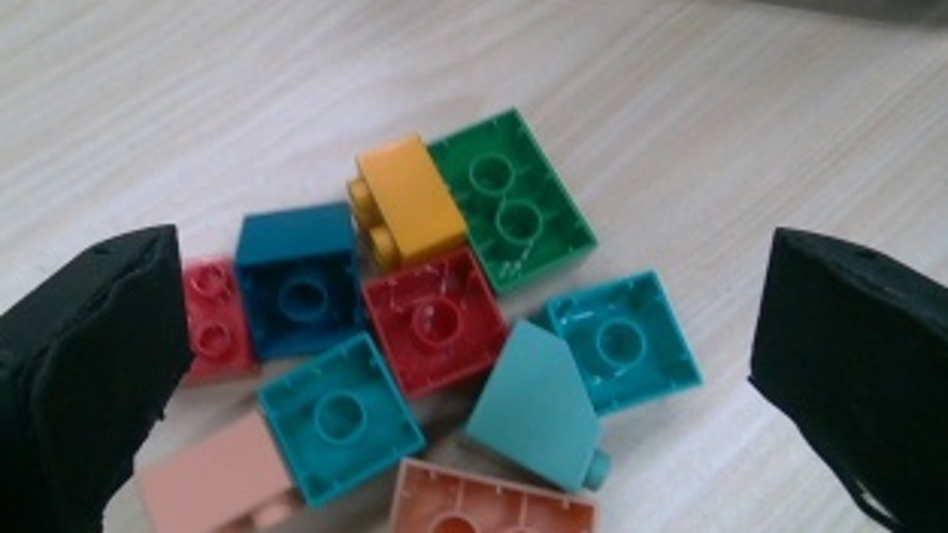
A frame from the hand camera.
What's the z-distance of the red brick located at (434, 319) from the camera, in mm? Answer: 176 millimetres.
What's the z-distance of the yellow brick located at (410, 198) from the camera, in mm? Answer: 175 millimetres.
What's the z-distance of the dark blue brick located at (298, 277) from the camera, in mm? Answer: 175 millimetres.
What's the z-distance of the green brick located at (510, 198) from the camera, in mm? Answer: 193 millimetres.
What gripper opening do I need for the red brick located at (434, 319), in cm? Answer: 3.1 centimetres.
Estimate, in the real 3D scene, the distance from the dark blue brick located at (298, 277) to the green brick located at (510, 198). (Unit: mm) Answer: 65 millimetres.
